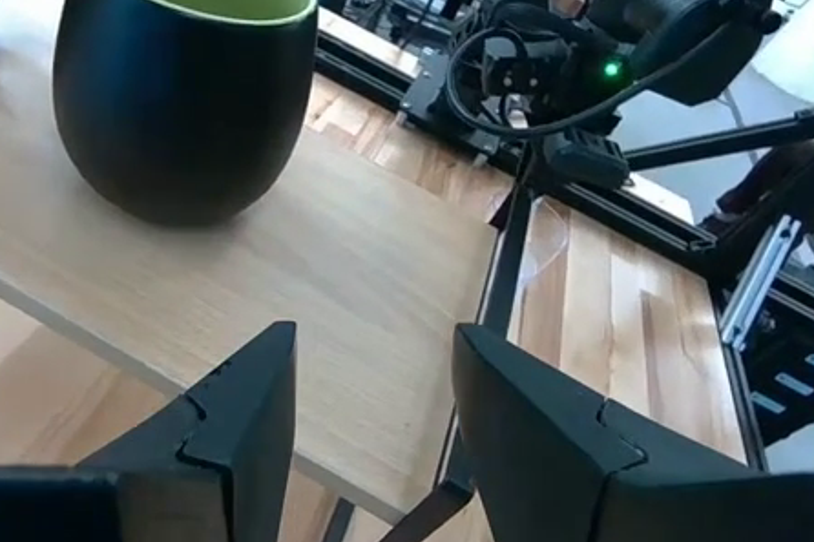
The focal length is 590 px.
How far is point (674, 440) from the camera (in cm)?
6.4
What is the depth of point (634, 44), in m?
0.43
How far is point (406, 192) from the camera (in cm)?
35.2
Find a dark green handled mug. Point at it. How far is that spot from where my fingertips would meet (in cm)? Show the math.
Where the fingertips would meet: at (385, 353), depth ≈ 11.0 cm
Dark green handled mug: at (190, 17), depth ≈ 19.2 cm
Ahead = object depth − fingertip depth = 19.2 − 11.0 = 8.2 cm
Right of the fingertips ≈ -5.6 cm
Down from the fingertips ≈ -9.5 cm
Distance = √(ahead² + right² + down²) = √(8.2² + (-5.6)² + (-9.5)²) = 13.7 cm
